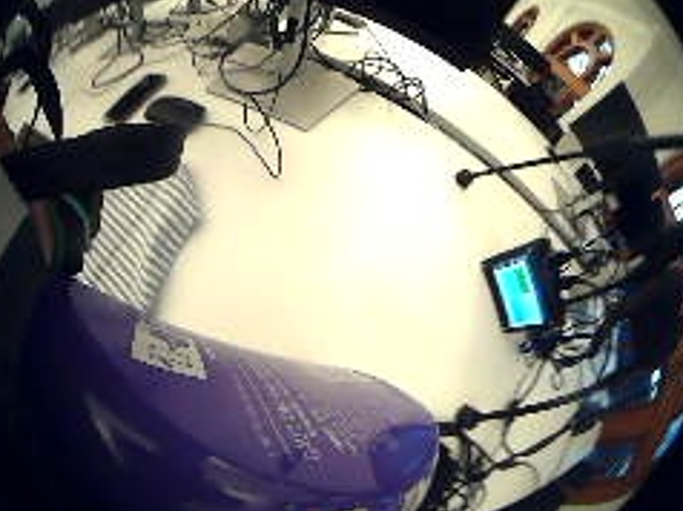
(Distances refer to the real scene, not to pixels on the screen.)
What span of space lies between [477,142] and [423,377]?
0.510 m

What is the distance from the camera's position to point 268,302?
0.231 meters

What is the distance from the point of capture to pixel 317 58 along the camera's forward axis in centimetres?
34.9

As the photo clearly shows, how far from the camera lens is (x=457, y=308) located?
0.946 feet

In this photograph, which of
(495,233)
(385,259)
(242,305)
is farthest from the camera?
(495,233)

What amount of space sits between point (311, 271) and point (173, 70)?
0.529 metres

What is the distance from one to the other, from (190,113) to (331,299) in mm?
351

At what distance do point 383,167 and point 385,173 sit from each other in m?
0.011

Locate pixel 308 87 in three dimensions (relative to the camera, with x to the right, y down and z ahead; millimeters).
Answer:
(-59, -302, 319)

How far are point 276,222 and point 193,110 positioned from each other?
0.241 meters

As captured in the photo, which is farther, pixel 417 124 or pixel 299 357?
pixel 417 124

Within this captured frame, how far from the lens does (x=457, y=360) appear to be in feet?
0.873

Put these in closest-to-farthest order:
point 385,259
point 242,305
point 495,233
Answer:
1. point 242,305
2. point 385,259
3. point 495,233

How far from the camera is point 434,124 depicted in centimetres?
42.8

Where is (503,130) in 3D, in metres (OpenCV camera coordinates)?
(0.490, -0.362, 0.483)

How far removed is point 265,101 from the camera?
0.960 ft

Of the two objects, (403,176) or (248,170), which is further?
(403,176)

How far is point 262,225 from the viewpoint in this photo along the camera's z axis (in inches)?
9.82

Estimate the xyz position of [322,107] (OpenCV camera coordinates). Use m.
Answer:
(-0.031, -0.250, 0.317)

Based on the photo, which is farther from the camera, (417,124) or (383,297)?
(417,124)

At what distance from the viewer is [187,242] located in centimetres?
22.5

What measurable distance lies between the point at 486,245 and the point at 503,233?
0.070 m

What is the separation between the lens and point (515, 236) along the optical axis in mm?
369
